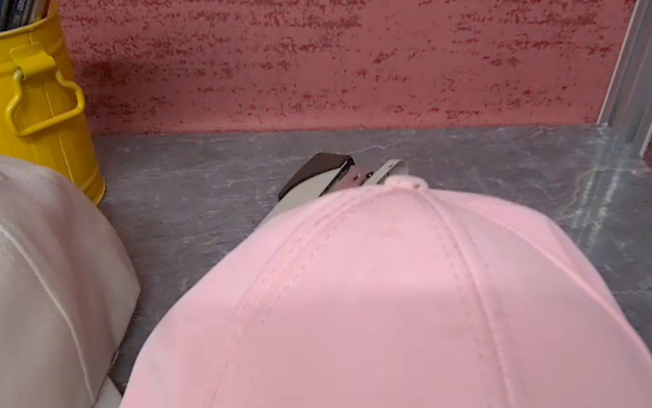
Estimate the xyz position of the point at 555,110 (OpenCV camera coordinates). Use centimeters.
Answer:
(21.2, -7.8, 49.6)

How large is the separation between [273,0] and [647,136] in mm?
343

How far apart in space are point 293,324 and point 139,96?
374 mm

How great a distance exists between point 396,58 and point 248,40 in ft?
0.410

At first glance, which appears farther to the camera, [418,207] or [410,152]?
[410,152]

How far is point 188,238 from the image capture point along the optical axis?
32.6cm

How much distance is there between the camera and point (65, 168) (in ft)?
1.049

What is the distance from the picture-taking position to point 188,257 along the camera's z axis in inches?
12.29

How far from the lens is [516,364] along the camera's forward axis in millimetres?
122

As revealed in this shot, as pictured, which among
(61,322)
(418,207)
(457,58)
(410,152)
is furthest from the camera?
(457,58)

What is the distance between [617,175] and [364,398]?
34.7 centimetres

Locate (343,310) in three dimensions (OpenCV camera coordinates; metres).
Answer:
(0.004, 0.026, 0.135)

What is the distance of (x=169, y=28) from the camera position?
434 millimetres

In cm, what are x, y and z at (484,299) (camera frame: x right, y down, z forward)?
(4.0, 2.3, 13.0)

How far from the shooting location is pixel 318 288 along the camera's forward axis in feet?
0.460

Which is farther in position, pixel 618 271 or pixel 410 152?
pixel 410 152

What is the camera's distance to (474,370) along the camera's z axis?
0.396 ft

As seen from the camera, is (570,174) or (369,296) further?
(570,174)

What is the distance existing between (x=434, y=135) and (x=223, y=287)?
31.7cm

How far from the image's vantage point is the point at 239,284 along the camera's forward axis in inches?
5.91

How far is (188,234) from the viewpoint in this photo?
33.0cm

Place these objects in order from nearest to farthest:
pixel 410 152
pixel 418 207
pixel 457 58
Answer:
1. pixel 418 207
2. pixel 410 152
3. pixel 457 58
